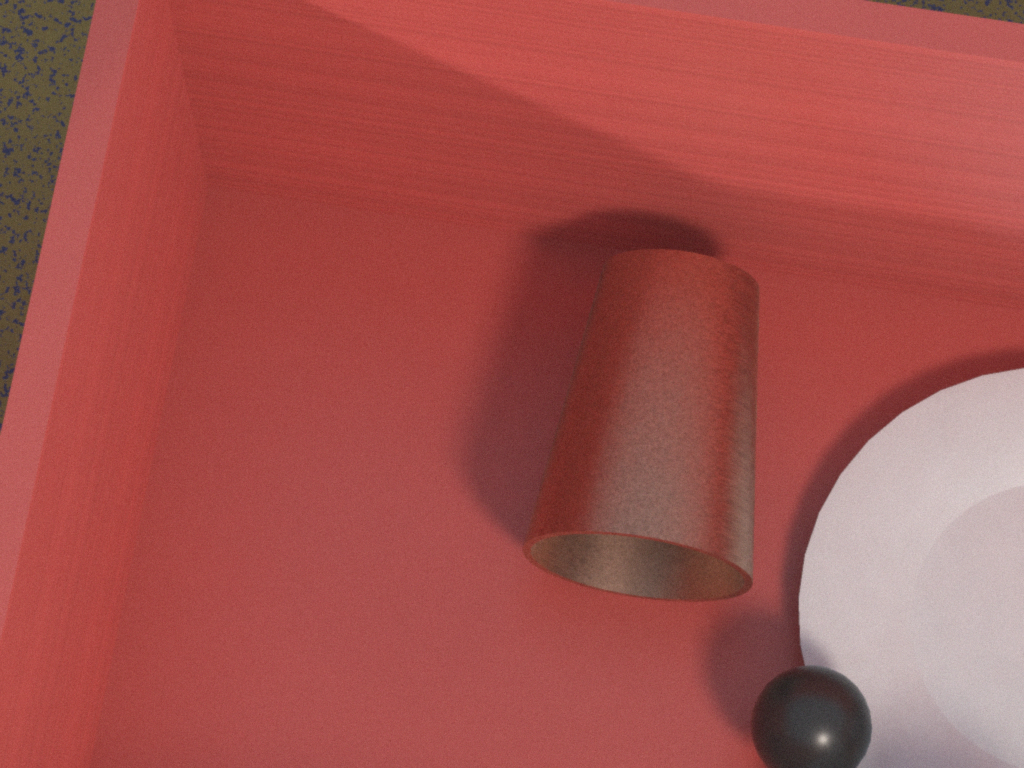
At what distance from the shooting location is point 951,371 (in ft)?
3.971

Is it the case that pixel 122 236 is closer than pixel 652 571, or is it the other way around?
pixel 122 236

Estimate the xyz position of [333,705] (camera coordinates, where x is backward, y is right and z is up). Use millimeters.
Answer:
(-1167, -65, -117)

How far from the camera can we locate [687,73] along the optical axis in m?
1.062

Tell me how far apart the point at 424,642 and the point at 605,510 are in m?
0.105

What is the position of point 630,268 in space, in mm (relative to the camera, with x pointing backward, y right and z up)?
(-1153, 43, 42)

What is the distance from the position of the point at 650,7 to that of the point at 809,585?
253mm

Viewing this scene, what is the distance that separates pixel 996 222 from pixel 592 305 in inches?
5.85

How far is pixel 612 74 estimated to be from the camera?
107.2 centimetres

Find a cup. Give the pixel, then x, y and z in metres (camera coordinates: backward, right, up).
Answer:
[657,435], at (-1.119, 0.051, -0.018)

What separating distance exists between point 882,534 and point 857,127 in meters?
0.173

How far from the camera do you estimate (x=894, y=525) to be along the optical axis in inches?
46.47

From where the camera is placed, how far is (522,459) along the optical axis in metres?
1.198

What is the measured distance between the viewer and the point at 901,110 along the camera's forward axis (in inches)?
41.84

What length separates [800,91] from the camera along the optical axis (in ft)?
3.482

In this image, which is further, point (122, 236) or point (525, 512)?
point (525, 512)

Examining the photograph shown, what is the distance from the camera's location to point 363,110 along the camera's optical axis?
1.136 m
